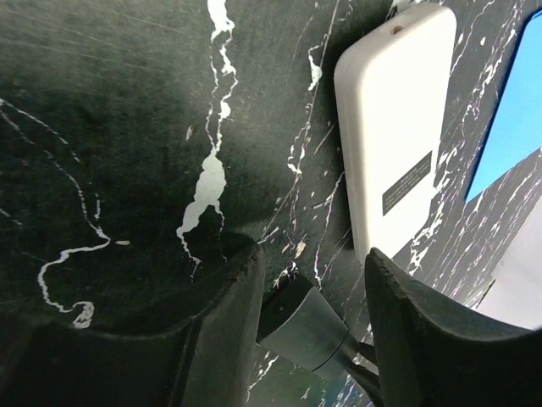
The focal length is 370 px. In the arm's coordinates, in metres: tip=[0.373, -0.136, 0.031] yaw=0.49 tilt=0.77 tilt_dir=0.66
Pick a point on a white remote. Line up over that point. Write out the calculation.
White remote: at (393, 67)
Spot straight below the gripper: (287, 229)
Gap right in the image ≈ 0.035 m
Gap up in the image ≈ 0.066 m
Image right, in the arm's axes = (cos(yaw), sin(yaw)) = (cos(0.49), sin(0.49)) = (0.882, 0.471)
Image up, in the arm's axes = (-sin(yaw), cos(yaw)) = (-0.471, 0.882)
Move = gap right * image right + gap up * image up = 0.035 * (0.882, 0.471) + 0.066 * (-0.471, 0.882) = (0.000, 0.075) m
New position = tip + move = (0.373, -0.136) + (0.000, 0.075) = (0.373, -0.061) m
Length of the move = sqrt(0.000^2 + 0.075^2) = 0.075 m
Lined up before moving (within 0.02 m)? 0.075 >= 0.02, so no
